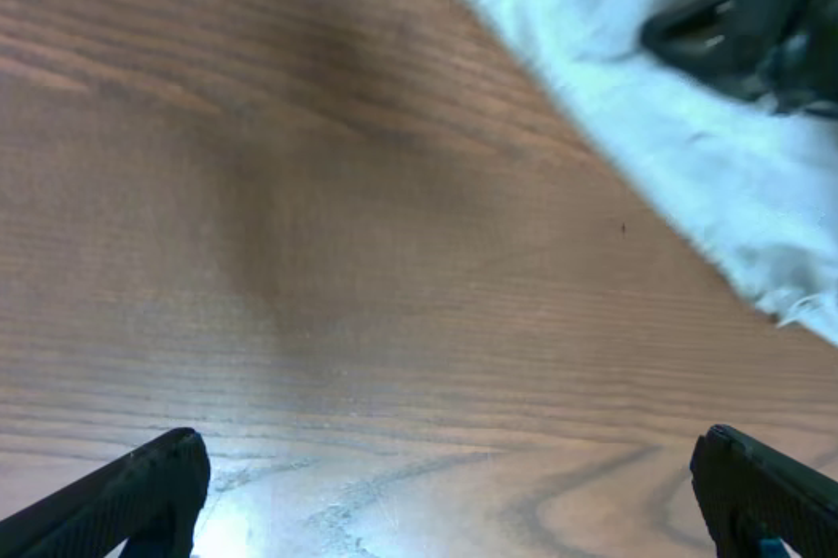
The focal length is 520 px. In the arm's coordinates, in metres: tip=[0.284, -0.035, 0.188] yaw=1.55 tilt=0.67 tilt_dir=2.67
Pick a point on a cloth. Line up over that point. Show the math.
Cloth: pixel (808, 200)
Going straight down, the gripper lands at: (329, 379)
Error right in the picture ≈ 0.363 m
Error up in the picture ≈ 0.137 m
Picture right, in the arm's axes = (cos(yaw), sin(yaw)) = (cos(1.55), sin(1.55)) = (0.021, 1.000)
Picture up, in the arm's axes = (-sin(yaw), cos(yaw)) = (-1.000, 0.021)
Move = error right × picture right + error up × picture up = 0.363 × (0.021, 1.000) + 0.137 × (-1.000, 0.021) = (-0.129, 0.366) m
New position = tip + move = (0.284, -0.035) + (-0.129, 0.366) = (0.155, 0.331) m
Distance to move = √((-0.129)² + 0.366²) = 0.388 m
Lined up to begin with (within 0.02 m)? 0.388 ≥ 0.02, so no
